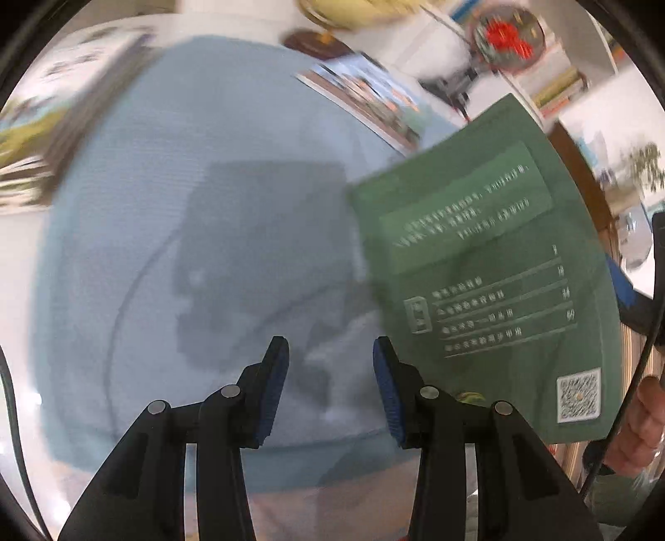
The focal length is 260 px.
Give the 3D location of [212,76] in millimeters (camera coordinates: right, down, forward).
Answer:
(-125, -214, 188)

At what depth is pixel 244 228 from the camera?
0.163m

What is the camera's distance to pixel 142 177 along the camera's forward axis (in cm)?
13.7

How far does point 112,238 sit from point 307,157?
0.169m

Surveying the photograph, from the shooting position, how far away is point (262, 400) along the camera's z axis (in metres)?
0.074

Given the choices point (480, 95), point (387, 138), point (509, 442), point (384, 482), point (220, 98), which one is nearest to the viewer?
point (509, 442)

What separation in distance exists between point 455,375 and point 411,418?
0.101 m

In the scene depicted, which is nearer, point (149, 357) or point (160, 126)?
point (149, 357)

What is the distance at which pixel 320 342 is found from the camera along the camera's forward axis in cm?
16.5

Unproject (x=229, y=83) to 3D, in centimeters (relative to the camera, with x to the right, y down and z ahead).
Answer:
(-10.4, -20.1, 19.5)

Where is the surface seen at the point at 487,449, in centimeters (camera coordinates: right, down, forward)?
(4.8, 5.3, 5.4)

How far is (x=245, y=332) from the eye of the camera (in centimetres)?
14.5

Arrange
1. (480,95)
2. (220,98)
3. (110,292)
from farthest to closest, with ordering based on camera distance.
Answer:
(480,95)
(220,98)
(110,292)

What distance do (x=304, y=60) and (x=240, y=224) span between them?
0.949 ft

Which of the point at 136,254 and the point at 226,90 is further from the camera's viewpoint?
the point at 226,90

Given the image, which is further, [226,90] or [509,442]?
[226,90]

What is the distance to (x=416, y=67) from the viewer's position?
40.1 cm

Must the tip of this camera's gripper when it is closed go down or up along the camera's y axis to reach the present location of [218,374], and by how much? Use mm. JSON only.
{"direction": "down", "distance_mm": 22}

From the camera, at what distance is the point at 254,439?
0.214ft

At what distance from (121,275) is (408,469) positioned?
25.6cm

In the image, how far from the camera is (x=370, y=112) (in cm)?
27.4

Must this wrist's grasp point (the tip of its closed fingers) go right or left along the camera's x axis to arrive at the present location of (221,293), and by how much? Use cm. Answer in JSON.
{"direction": "left", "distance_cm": 6.5}

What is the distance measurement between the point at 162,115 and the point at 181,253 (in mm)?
137

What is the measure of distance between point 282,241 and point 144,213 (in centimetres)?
10.1

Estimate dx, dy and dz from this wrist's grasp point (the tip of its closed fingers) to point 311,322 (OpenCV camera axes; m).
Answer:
(-0.012, -0.005, 0.036)

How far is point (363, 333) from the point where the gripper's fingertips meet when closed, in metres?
0.056

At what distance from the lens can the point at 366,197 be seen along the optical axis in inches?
7.82
